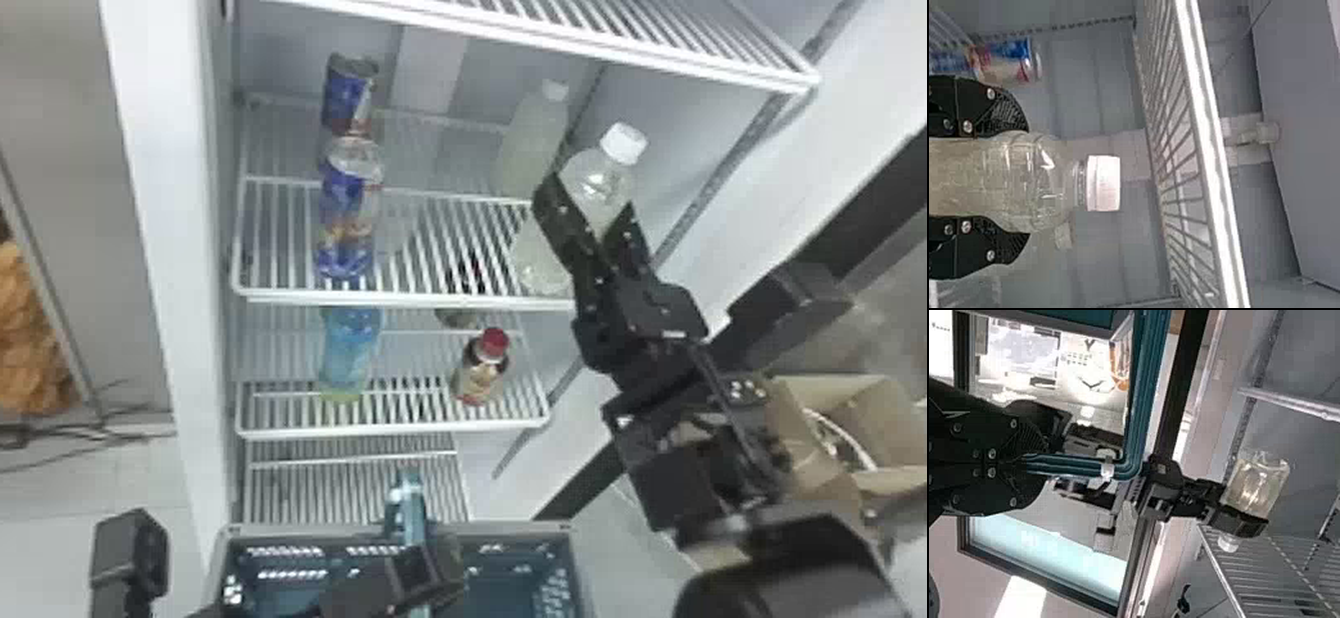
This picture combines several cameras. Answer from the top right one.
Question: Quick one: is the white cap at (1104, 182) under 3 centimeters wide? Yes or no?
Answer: Yes.

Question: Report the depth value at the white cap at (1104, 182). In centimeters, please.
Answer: 15.9 centimeters.

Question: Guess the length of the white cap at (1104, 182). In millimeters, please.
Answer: 28 millimeters.

